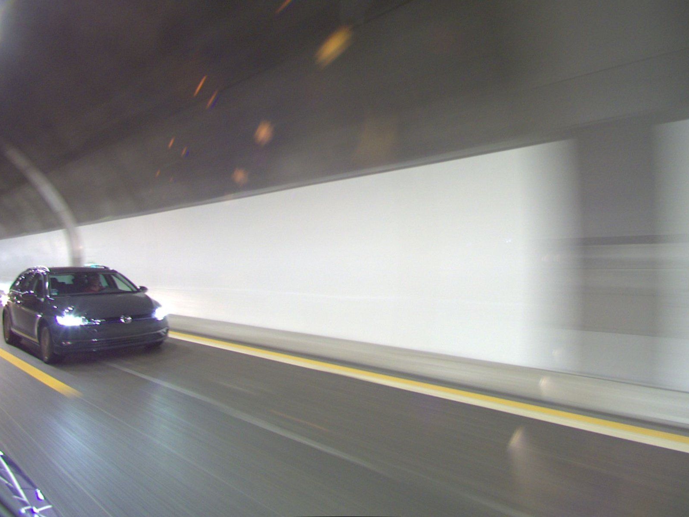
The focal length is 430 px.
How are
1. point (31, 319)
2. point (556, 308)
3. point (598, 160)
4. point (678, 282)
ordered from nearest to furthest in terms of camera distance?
point (678, 282) → point (598, 160) → point (556, 308) → point (31, 319)

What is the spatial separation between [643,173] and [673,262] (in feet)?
3.55

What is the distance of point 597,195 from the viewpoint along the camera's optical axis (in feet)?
18.1

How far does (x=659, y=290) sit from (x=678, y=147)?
63.6 inches

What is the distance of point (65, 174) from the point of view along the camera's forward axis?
15.7 meters

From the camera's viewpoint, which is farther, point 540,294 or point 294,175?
point 294,175

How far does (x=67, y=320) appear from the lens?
24.4 ft

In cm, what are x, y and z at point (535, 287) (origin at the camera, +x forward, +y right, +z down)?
(606, 270, 39)

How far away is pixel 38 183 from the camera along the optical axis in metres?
17.8

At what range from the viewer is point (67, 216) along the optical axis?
18.0 m

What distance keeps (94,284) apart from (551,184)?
894 cm

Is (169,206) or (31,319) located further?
(169,206)

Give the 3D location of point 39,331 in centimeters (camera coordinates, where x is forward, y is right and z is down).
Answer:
(763, -538, 125)

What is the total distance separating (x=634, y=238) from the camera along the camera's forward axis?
5292mm

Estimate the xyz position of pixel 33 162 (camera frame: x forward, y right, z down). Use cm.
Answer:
(1665, -1198, -358)

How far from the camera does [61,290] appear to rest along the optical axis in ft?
27.7

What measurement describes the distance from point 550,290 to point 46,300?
8.37 m

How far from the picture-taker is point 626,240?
17.6ft

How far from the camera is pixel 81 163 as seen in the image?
14.5 meters

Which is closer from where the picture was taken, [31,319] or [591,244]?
[591,244]

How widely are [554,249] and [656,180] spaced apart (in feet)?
4.60

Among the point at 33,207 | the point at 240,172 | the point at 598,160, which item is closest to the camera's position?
the point at 598,160

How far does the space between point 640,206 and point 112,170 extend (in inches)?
546
